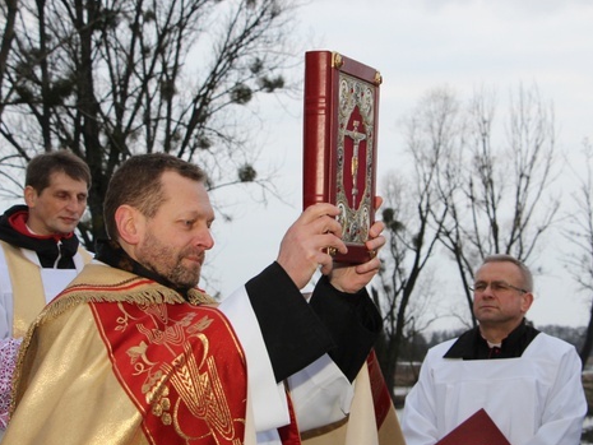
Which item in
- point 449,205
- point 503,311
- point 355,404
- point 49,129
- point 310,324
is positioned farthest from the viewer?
point 449,205

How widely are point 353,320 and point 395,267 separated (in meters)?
22.6

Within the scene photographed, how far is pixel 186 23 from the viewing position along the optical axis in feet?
61.0

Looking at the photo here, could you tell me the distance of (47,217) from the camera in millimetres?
5263

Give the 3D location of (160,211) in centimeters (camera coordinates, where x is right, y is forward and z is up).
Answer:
(-45, 351, 4)

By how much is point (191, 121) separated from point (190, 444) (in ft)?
48.4

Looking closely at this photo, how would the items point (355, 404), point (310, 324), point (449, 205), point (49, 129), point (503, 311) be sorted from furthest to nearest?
point (449, 205) → point (49, 129) → point (503, 311) → point (355, 404) → point (310, 324)

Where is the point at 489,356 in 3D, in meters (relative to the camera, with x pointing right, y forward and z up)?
(1.15, 6.30, -0.80)

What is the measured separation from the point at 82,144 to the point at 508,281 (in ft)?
41.3

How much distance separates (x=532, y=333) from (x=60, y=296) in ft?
11.9

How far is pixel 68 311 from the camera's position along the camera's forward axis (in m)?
3.33

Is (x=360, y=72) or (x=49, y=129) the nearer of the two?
(x=360, y=72)

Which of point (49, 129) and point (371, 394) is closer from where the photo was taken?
point (371, 394)

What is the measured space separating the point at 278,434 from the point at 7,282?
2060 mm

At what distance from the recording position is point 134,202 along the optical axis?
11.6 ft

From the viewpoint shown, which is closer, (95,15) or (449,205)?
(95,15)

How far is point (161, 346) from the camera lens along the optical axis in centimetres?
319

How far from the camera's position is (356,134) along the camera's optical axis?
3570 millimetres

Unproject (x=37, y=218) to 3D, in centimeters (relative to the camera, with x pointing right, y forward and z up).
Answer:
(-128, 531, 2)

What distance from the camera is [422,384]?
6.47 metres

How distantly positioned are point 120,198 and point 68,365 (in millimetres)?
659

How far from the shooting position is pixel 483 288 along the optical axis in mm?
6223

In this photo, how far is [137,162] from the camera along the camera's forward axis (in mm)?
3591
